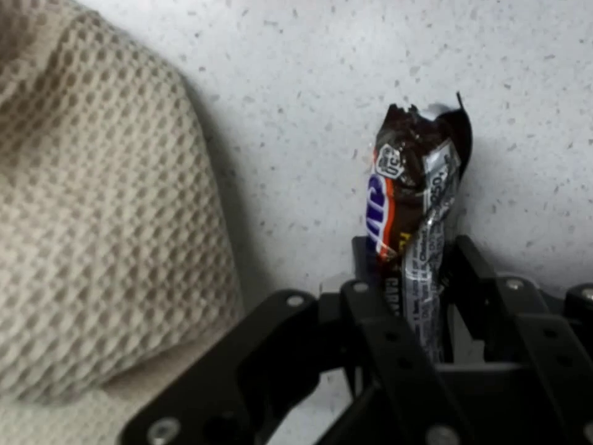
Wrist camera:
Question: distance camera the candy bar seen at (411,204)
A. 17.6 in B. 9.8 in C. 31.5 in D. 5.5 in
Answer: D

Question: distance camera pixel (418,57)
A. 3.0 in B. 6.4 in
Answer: B

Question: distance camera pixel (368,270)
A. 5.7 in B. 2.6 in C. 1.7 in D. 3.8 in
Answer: A

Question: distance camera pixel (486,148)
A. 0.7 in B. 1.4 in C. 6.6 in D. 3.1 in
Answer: C

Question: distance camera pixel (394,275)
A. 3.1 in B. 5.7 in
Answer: B

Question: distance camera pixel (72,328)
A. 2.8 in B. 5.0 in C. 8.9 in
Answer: B

